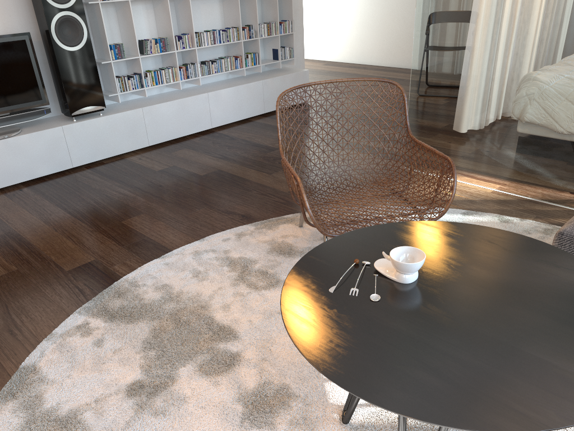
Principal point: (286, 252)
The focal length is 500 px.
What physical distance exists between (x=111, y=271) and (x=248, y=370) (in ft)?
3.28

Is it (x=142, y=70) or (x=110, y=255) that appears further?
(x=142, y=70)

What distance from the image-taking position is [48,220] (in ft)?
9.47

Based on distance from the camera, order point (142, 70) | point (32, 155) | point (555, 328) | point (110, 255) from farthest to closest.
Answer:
point (142, 70)
point (32, 155)
point (110, 255)
point (555, 328)

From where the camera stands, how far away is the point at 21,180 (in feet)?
11.2

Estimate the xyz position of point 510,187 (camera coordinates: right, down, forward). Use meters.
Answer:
(1.31, -0.38, 2.89)

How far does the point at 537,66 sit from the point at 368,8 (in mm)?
4821

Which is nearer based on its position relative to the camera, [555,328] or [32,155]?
[555,328]

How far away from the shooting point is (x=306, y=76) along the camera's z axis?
504cm

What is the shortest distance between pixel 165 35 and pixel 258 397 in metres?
3.48

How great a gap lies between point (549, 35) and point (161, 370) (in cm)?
240

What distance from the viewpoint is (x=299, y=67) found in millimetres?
5411

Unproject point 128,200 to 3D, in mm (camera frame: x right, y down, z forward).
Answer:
(-993, -326, 3096)

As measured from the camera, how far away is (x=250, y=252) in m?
2.42

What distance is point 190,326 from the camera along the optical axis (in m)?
1.94

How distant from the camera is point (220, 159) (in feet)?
12.2

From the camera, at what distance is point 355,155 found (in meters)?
3.64

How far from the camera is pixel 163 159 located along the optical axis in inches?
148

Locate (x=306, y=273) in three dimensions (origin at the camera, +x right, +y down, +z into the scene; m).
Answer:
(0.05, 0.06, 1.35)

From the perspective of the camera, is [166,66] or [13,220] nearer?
[13,220]

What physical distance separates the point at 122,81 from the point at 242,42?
4.06 ft

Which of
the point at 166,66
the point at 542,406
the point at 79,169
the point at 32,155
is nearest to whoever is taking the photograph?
the point at 542,406

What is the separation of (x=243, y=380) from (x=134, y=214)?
5.23 feet
